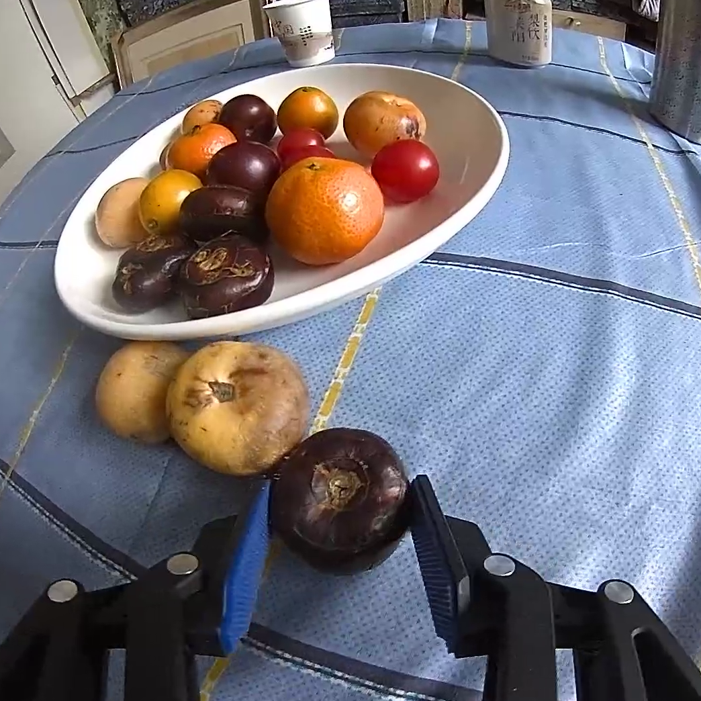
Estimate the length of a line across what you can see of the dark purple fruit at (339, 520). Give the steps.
True size ≈ 4.2 cm
Edge pixels: (339, 428), (339, 573)
Apparent size = 573 - 428 = 145 px
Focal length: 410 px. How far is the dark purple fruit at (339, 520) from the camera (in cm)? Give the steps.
Depth = focal length * true size / apparent size = 410 * 4.2 / 145 = 11.9 cm
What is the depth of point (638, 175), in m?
0.183
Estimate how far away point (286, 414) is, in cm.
12.1
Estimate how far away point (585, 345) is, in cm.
14.0
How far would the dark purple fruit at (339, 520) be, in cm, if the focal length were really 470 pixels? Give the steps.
Depth = focal length * true size / apparent size = 470 * 4.2 / 145 = 13.6 cm
